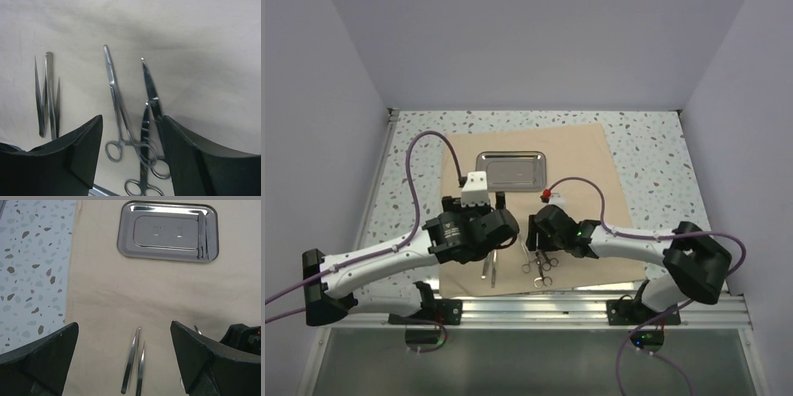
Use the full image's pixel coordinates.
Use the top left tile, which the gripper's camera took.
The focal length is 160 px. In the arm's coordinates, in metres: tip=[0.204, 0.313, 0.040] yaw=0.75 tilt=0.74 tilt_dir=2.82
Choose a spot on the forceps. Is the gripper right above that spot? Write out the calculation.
Forceps: at (114, 94)
Going straight down, the gripper lands at: (142, 111)
Error right in the picture ≈ -0.032 m
Error up in the picture ≈ 0.017 m
Picture right, in the arm's axes = (cos(yaw), sin(yaw)) = (cos(0.75), sin(0.75)) = (0.732, 0.682)
Picture up, in the arm's axes = (-sin(yaw), cos(yaw)) = (-0.682, 0.732)
Move = error right × picture right + error up × picture up = -0.032 × (0.732, 0.682) + 0.017 × (-0.682, 0.732) = (-0.035, -0.009) m
Target = tip + move = (0.204, 0.313) + (-0.035, -0.009) = (0.169, 0.304) m
Distance to move = √((-0.035)² + (-0.009)²) = 0.036 m
Lined up (within 0.02 m)? 0.036 ≥ 0.02, so no
